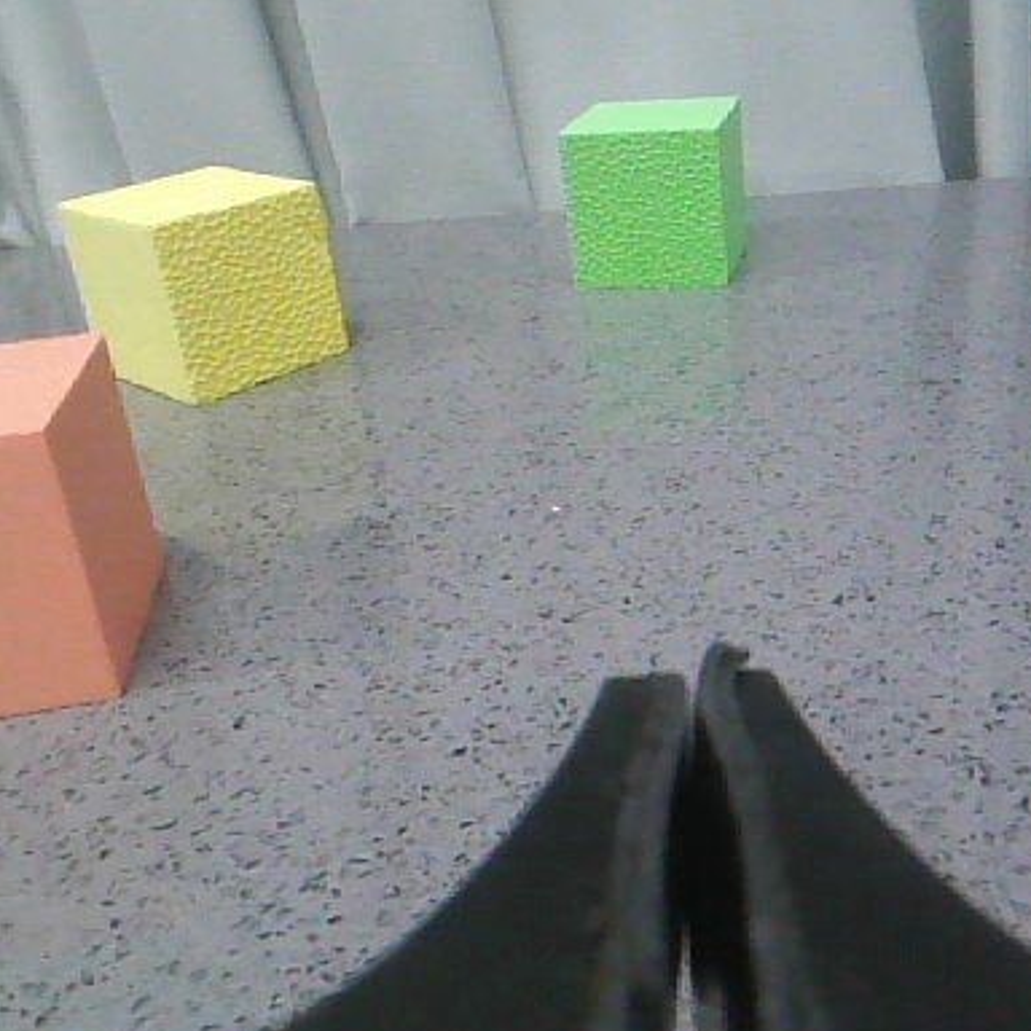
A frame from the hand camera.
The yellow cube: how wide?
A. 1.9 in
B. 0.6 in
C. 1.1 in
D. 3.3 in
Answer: D
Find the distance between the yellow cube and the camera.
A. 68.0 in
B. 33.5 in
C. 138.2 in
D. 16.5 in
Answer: D
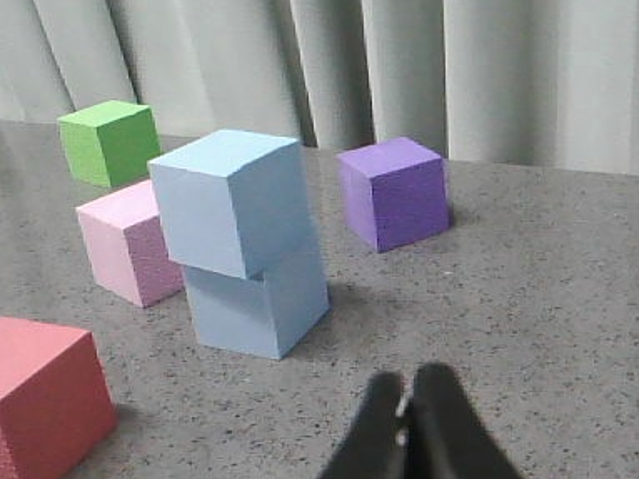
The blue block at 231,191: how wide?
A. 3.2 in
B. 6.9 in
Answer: A
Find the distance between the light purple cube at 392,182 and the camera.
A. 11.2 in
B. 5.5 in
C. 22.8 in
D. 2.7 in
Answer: C
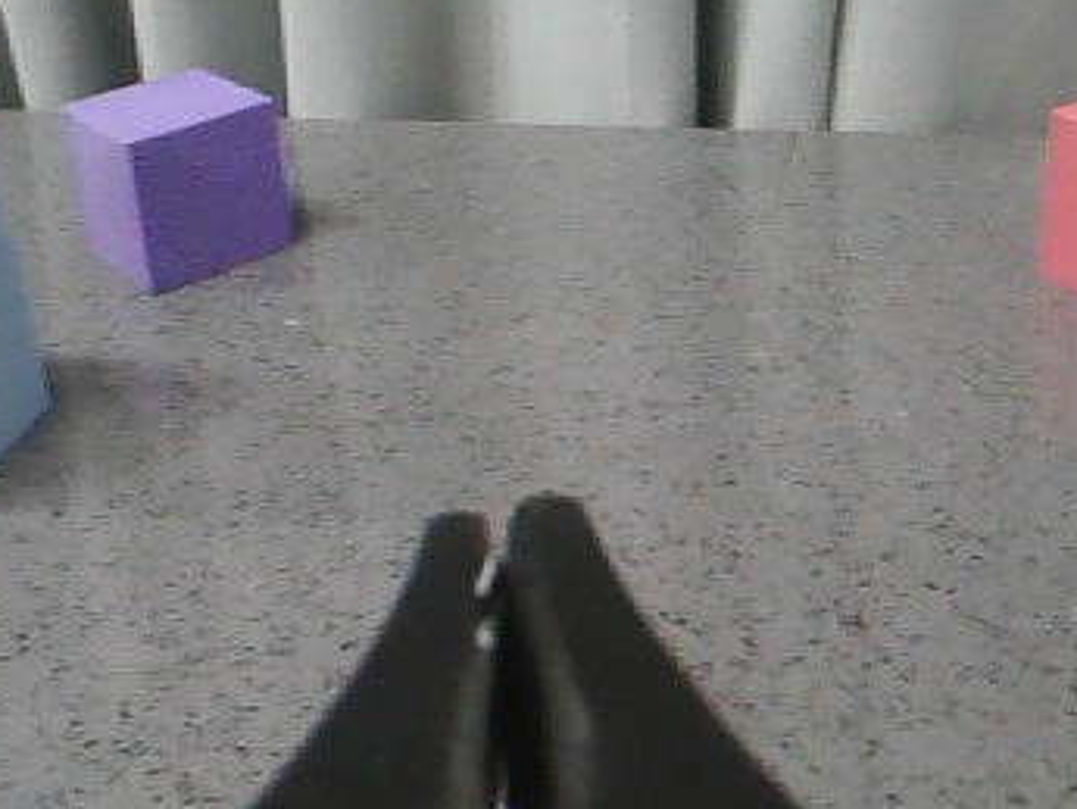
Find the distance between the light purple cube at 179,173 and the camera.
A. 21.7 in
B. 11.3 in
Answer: A
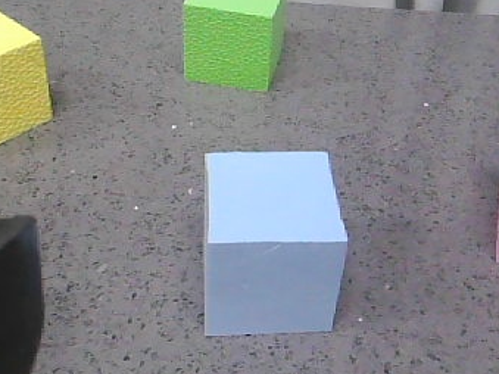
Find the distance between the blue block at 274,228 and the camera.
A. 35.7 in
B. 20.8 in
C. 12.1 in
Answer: C
